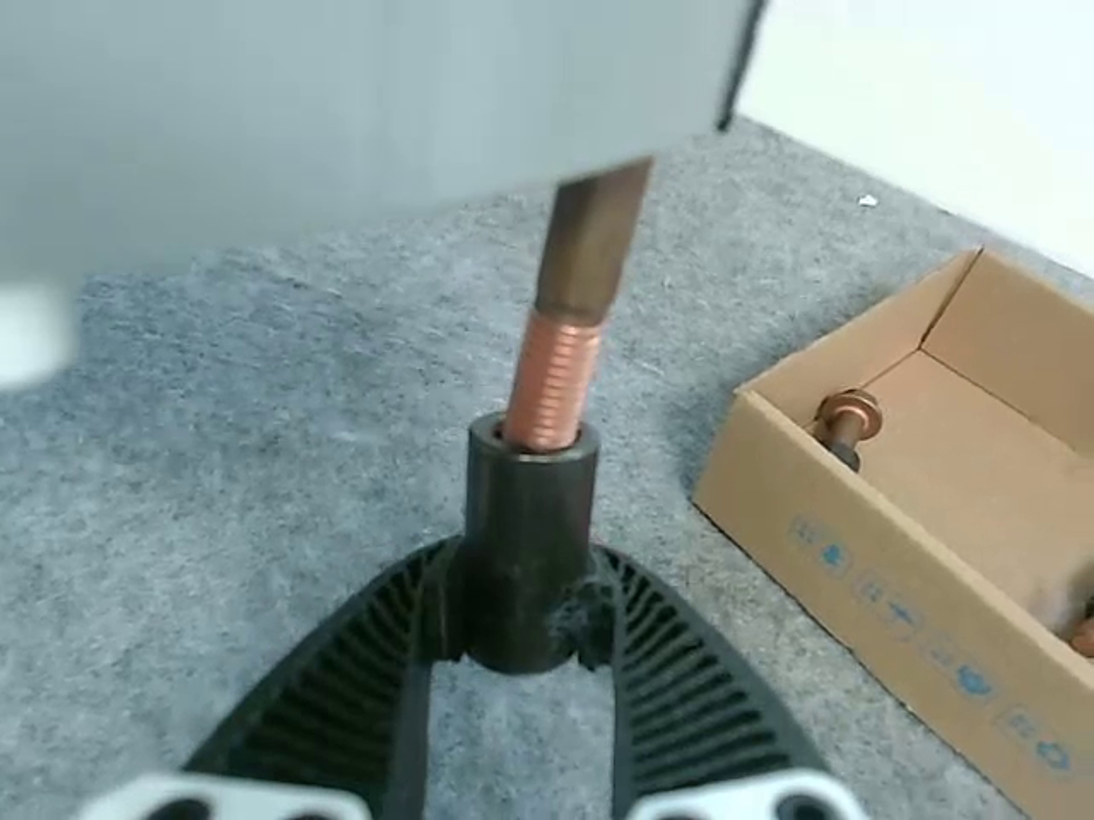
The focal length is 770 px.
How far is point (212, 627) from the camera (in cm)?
20.3
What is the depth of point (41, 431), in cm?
23.9
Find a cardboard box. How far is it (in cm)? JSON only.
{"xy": [944, 559], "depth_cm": 18.5}
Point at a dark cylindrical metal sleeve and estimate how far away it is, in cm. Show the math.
Pixel: (522, 559)
Edges: (463, 539), (589, 550)
Size in pixels = √((589 − 463)² + (550 − 539)²) = 126 px
Real size ≈ 1.8 cm
Distance = focal length × real size / size in pixels = 770 × 1.8 / 126 = 11.0 cm
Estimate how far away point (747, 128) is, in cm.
46.5
